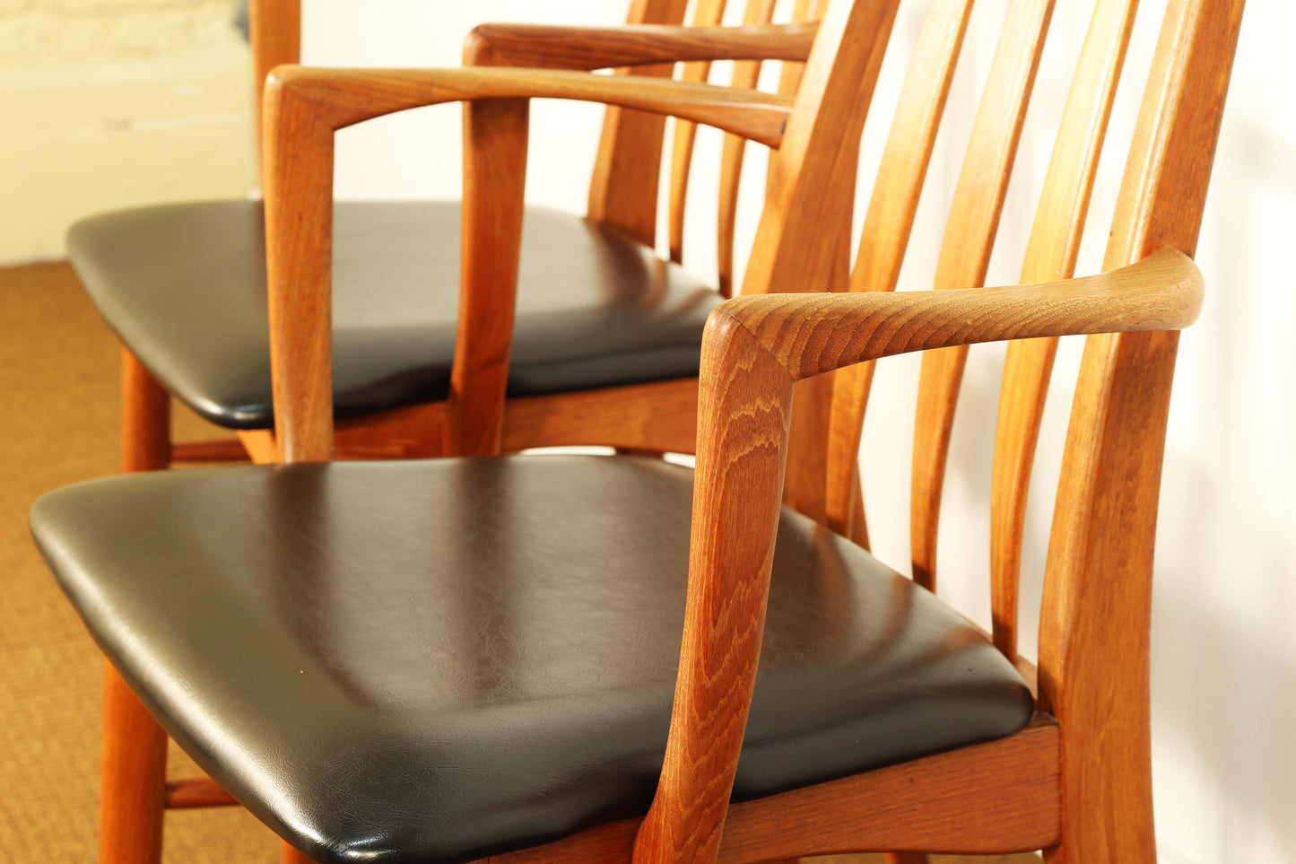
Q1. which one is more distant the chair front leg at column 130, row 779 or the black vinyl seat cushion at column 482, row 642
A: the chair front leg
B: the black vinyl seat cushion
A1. A

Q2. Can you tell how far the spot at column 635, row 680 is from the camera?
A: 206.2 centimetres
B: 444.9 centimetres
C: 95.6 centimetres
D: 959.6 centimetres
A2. C

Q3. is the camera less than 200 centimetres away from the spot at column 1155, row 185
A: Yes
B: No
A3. A

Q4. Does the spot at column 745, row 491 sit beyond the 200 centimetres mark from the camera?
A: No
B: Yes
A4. A

